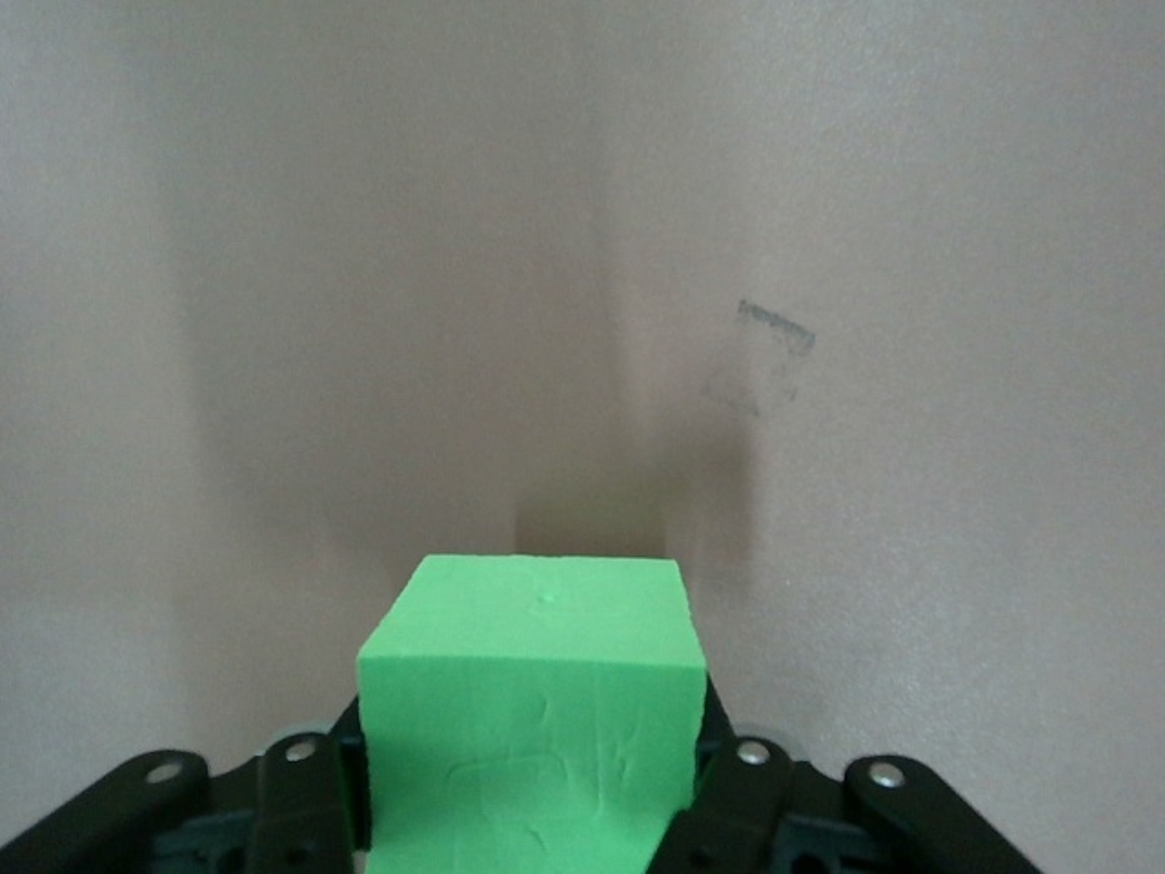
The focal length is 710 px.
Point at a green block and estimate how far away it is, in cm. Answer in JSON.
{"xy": [532, 687], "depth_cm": 11.7}
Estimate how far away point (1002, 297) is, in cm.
16.0
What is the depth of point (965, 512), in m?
0.168
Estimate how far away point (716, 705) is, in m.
0.133
